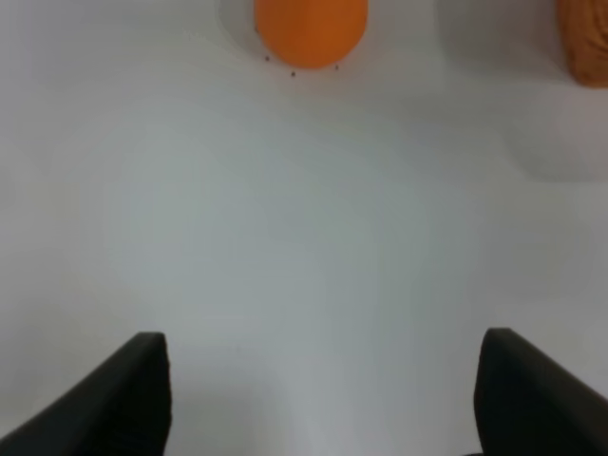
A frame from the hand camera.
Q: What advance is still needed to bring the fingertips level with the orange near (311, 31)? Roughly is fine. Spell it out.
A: Thirty-one centimetres.
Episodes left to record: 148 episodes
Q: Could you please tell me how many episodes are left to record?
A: 148 episodes
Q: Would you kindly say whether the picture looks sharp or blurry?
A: Somewhat blurry.
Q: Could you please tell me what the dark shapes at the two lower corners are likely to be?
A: They are likely the fingers of the gripper that the camera is mounted on.
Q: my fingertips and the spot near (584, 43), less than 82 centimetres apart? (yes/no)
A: Yes.
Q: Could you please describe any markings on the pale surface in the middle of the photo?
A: The pale surface is mostly plain, with a few small dark specks near the top.
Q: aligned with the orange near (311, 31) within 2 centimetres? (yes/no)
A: No.
